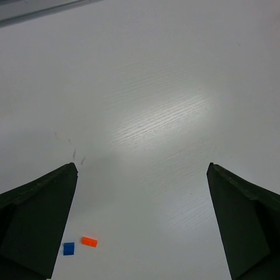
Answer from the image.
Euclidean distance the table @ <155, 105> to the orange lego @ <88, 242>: 9.8 inches.
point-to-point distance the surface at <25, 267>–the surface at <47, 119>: 11.6 inches.
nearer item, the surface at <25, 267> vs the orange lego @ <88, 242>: The surface at <25, 267>.
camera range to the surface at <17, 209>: 3.4 inches.
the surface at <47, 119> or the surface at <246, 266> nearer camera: The surface at <246, 266>.
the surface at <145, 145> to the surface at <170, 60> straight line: 6.1 inches.
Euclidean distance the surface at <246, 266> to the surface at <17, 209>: 3.6 inches.
